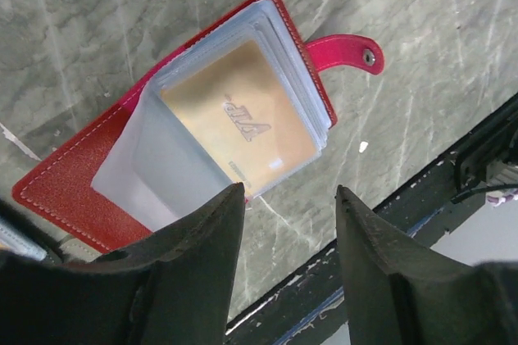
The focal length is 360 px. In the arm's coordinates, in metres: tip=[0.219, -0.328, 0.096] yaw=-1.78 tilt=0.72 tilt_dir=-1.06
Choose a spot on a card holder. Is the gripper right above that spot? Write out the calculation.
Card holder: pixel (52, 191)
Going straight down, the gripper lands at: (230, 141)
Offset right in the image ≈ -0.086 m
Offset up in the image ≈ -0.004 m
Image right, in the arm's axes = (cos(yaw), sin(yaw)) = (cos(-1.78), sin(-1.78)) = (-0.208, -0.978)
Image up, in the arm's axes = (-sin(yaw), cos(yaw)) = (0.978, -0.208)
Move = offset right × image right + offset up × image up = -0.086 × (-0.208, -0.978) + (-0.004) × (0.978, -0.208) = (0.014, 0.085) m
Goal = tip + move = (0.219, -0.328) + (0.014, 0.085) = (0.233, -0.243) m
Length of the move = √(0.014² + 0.085²) = 0.086 m
Lined up (within 0.02 m)? 0.086 ≥ 0.02, so no
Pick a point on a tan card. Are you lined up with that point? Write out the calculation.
Tan card: pixel (231, 105)
Going straight down, the gripper lands at: (230, 141)
Offset right in the image ≈ 0.001 m
Offset up in the image ≈ 0.022 m
Image right, in the arm's axes = (cos(yaw), sin(yaw)) = (cos(-1.78), sin(-1.78)) = (-0.208, -0.978)
Image up, in the arm's axes = (-sin(yaw), cos(yaw)) = (0.978, -0.208)
Move = offset right × image right + offset up × image up = 0.001 × (-0.208, -0.978) + 0.022 × (0.978, -0.208) = (0.021, -0.006) m
Goal = tip + move = (0.219, -0.328) + (0.021, -0.006) = (0.240, -0.334) m
Length of the move = √(0.021² + (-0.006)²) = 0.022 m
Lined up (within 0.02 m)? 0.022 ≥ 0.02, so no
